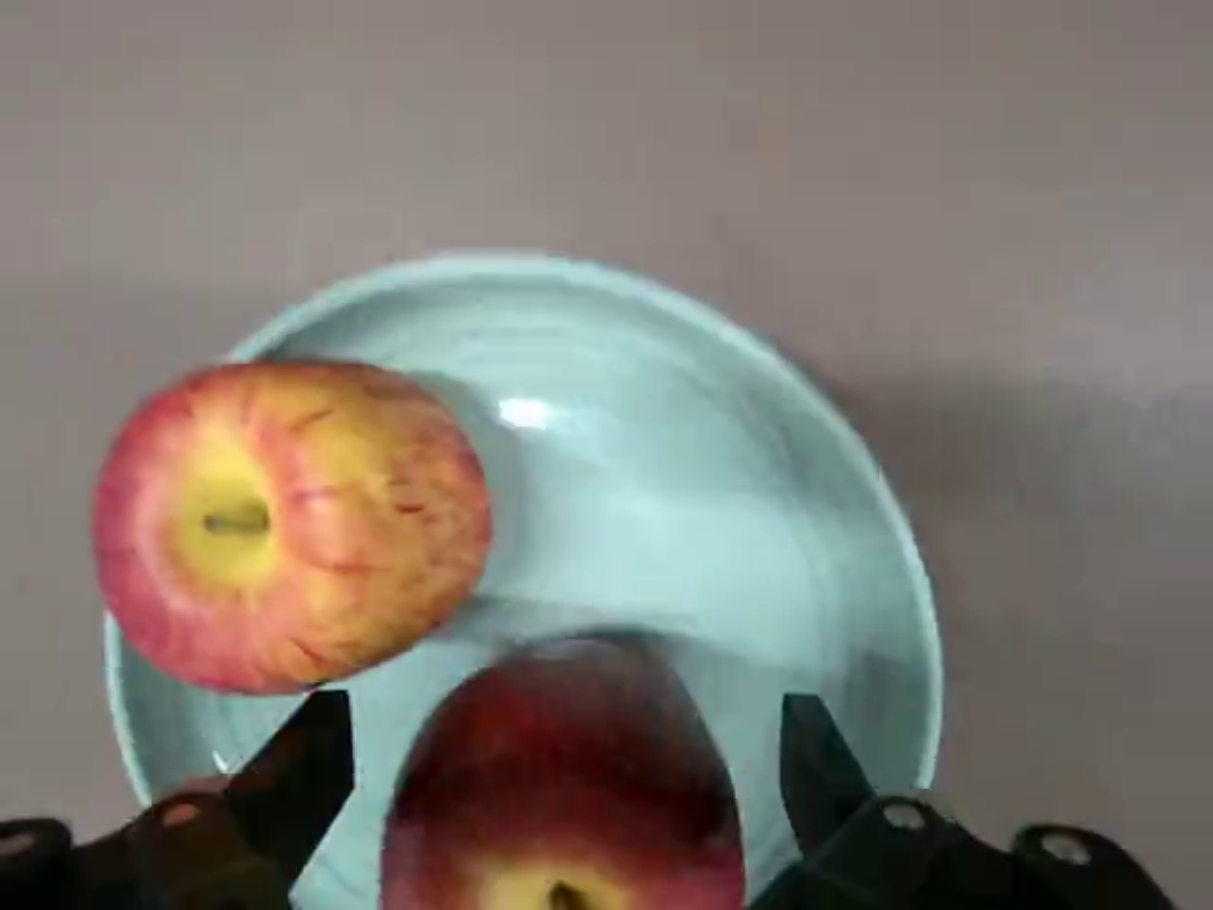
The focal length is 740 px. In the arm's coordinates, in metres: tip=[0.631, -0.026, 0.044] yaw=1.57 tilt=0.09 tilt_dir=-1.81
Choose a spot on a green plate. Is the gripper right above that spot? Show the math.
Green plate: pixel (759, 514)
Spot straight below the gripper: (570, 704)
Offset right in the image ≈ 0.041 m
Offset up in the image ≈ 0.037 m
Image right, in the arm's axes = (cos(yaw), sin(yaw)) = (cos(1.57), sin(1.57)) = (0.001, 1.000)
Image up, in the arm's axes = (-sin(yaw), cos(yaw)) = (-1.000, 0.001)
Move = offset right × image right + offset up × image up = 0.041 × (0.001, 1.000) + 0.037 × (-1.000, 0.001) = (-0.037, 0.041) m
Goal = tip + move = (0.631, -0.026) + (-0.037, 0.041) = (0.594, 0.015) m
Distance to move = √((-0.037)² + 0.041²) = 0.055 m
Lined up (within 0.02 m)? 0.055 ≥ 0.02, so no
